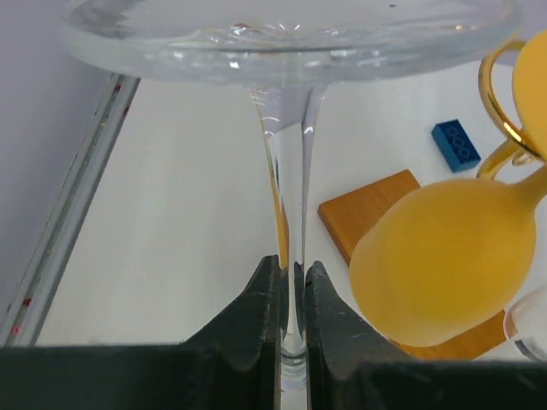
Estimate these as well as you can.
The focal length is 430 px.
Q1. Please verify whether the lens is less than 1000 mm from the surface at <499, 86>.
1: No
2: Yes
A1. 2: Yes

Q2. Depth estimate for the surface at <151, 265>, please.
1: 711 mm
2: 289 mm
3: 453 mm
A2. 3: 453 mm

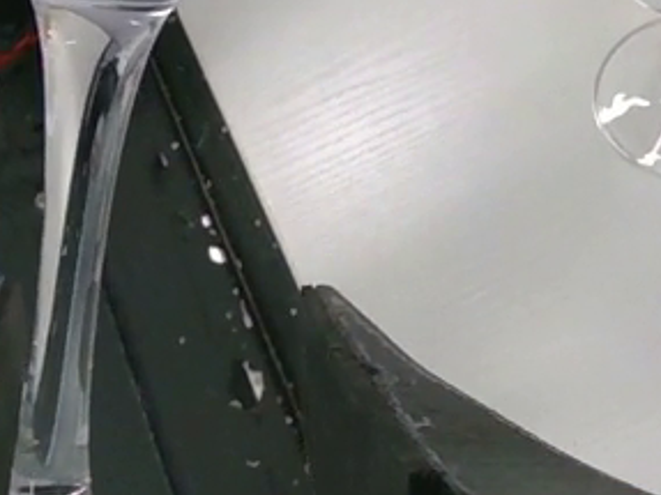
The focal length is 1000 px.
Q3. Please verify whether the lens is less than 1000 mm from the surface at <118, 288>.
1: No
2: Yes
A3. 2: Yes

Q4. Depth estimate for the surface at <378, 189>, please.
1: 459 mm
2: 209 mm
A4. 1: 459 mm

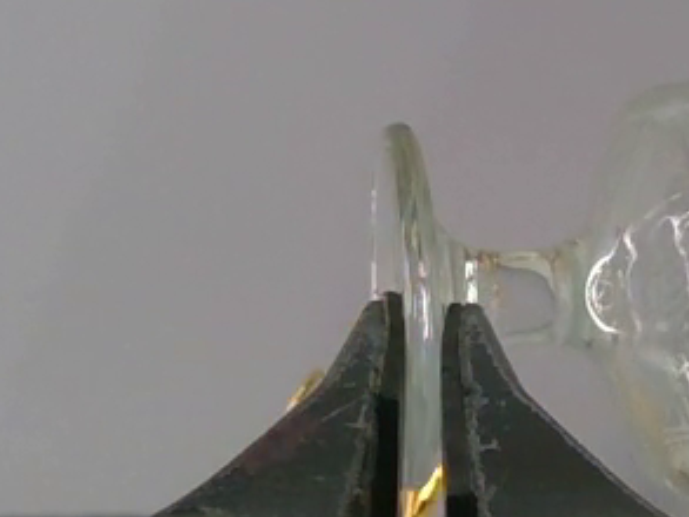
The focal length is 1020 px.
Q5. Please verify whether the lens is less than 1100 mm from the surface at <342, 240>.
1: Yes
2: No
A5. 1: Yes

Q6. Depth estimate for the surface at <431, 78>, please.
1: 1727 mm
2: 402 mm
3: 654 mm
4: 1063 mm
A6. 3: 654 mm

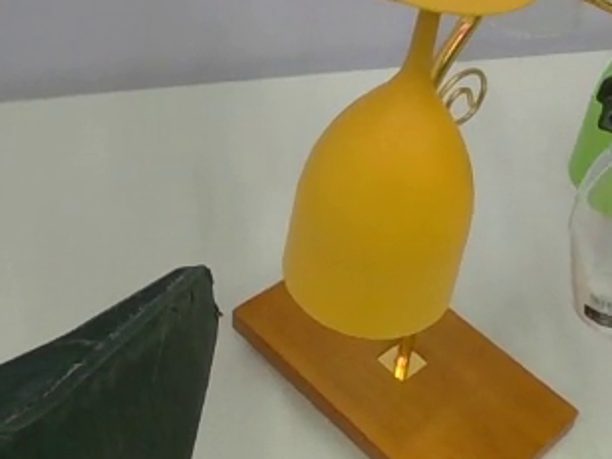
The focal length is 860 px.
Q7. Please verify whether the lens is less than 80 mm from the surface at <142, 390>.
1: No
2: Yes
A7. 1: No

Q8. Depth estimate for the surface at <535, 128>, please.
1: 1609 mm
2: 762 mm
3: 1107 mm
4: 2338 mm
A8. 2: 762 mm

